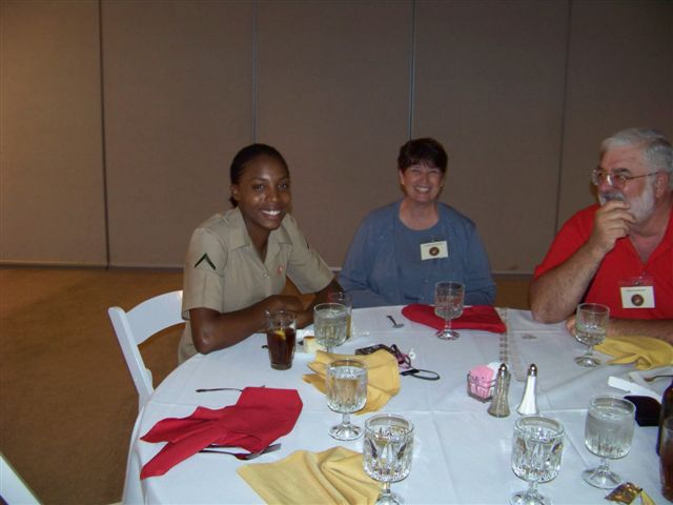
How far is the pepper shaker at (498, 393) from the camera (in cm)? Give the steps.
Edges: (506, 363), (493, 416)
Actual span ≈ 12.9 cm
Span in pixels = √((506 - 493)² + (416 - 363)²) = 55 px
Focal length ≈ 610 px
Depth = focal length · actual span / span in pixels = 610 · 12.9 / 55 = 143.1 cm
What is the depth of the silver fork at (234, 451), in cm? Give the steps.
Edges: (198, 452), (280, 448)
Actual span ≈ 17.2 cm
Span in pixels = √((280 - 198)² + (452 - 448)²) = 82 px
Depth = focal length · actual span / span in pixels = 610 · 17.2 / 82 = 128.0 cm
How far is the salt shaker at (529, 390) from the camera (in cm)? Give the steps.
Edges: (530, 364), (529, 415)
Actual span ≈ 12.4 cm
Span in pixels = √((530 - 529)² + (415 - 364)²) = 51 px
Depth = focal length · actual span / span in pixels = 610 · 12.4 / 51 = 148.3 cm
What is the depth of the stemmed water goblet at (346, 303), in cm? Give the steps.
Edges: (331, 292), (350, 337)
Actual span ≈ 16.0 cm
Span in pixels = √((350 - 331)² + (337 - 292)²) = 49 px
Depth = focal length · actual span / span in pixels = 610 · 16.0 / 49 = 199.2 cm
